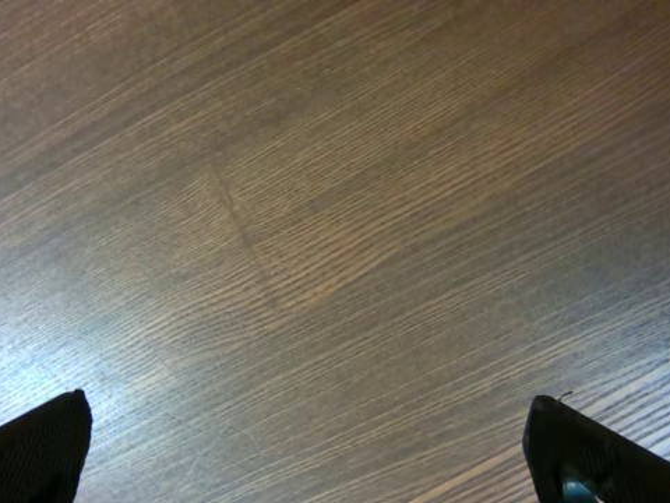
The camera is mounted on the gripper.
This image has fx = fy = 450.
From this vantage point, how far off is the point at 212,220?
Around 262 mm
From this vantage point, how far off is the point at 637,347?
Around 251 mm
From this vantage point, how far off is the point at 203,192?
Around 264 mm
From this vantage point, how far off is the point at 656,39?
Around 261 mm
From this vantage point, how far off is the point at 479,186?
Around 259 mm
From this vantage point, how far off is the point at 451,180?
Around 259 mm
